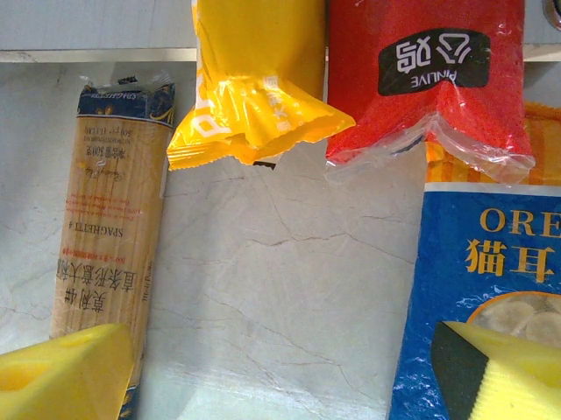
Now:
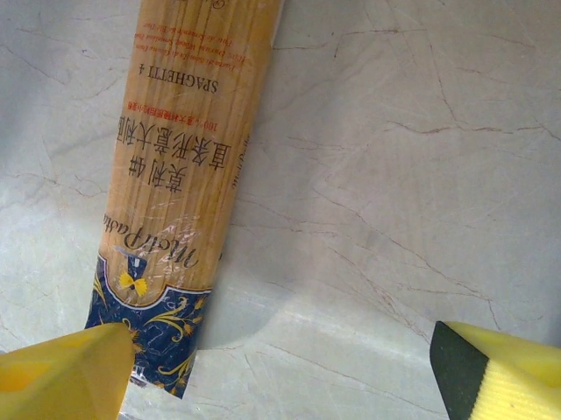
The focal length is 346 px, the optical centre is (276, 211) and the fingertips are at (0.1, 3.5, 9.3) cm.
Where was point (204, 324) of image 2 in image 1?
[135, 416]
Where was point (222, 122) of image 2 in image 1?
[128, 256]
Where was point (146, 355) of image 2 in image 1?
out of view
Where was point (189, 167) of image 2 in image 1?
[108, 292]
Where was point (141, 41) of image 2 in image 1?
[69, 206]
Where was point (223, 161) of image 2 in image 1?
[132, 284]
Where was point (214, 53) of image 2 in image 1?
[118, 210]
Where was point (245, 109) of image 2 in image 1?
[145, 245]
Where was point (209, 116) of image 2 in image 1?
[119, 253]
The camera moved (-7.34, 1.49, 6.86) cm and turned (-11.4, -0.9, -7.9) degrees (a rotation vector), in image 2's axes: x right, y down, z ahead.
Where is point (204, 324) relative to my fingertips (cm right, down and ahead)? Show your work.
In image 1: (135, 416)
Lens distortion: small
Corrected for the turn = (135, 416) rotated by (11.4, 0.9, 7.9) degrees = (133, 313)
Parallax in x = 133 - 204 = -71 px
Pixels from centre = 133 - 276 = -143 px
Depth = (focal length · move right - pixels from centre · move ahead) / parallax = (346 · (-7.34) - (-143) · 6.86) / (-71) = (-2539.64 - (-980.98)) / (-71) = -1558.66 / (-71) = 22.0 cm
Right of the camera = (x - centre x) · depth / focal length = (204 - 276) · 22.0 / 346 = -4.6 cm
Down from the camera = (y - centre y) · depth / focal length = (324 - 211) · 22.0 / 346 = 7.2 cm
Offset = (right, down, depth) - fingertips = (-4.6, 7.2, 22.0) - (0.1, 3.5, 9.3) = (-4.7, 3.7, 12.7) cm
Would closing now pinch that exact spot? no
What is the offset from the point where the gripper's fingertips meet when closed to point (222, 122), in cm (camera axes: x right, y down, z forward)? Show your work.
In image 1: (128, 256)
Lens distortion: small
Corrected for the turn = (128, 256) rotated by (11.4, 0.9, 7.9) degrees = (134, 167)
Parallax in x = 134 - 222 = -88 px
Pixels from centre = 134 - 276 = -142 px
Depth = (focal length · move right - pixels from centre · move ahead) / parallax = (346 · (-7.34) - (-142) · 6.86) / (-88) = (-2539.64 - (-974.12)) / (-88) = -1565.52 / (-88) = 17.8 cm
Right of the camera = (x - centre x) · depth / focal length = (222 - 276) · 17.8 / 346 = -2.8 cm
Down from the camera = (y - centre y) · depth / focal length = (122 - 211) · 17.8 / 346 = -4.6 cm
Offset = (right, down, depth) - fingertips = (-2.8, -4.6, 17.8) - (0.1, 3.5, 9.3) = (-2.9, -8.1, 8.5) cm
Would closing now pinch that exact spot? no
